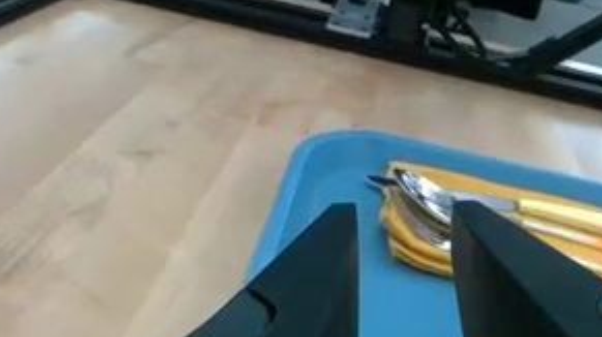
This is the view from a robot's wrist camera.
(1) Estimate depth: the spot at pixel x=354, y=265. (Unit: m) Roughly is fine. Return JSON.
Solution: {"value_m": 0.09}
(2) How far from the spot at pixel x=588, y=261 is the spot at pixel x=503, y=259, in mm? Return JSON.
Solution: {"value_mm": 378}
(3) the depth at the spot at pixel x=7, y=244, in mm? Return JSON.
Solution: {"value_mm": 365}
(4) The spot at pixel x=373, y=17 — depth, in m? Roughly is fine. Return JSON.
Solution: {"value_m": 0.77}
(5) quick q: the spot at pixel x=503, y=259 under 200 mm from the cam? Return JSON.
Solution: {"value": true}
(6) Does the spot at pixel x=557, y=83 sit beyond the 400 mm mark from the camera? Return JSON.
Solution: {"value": true}
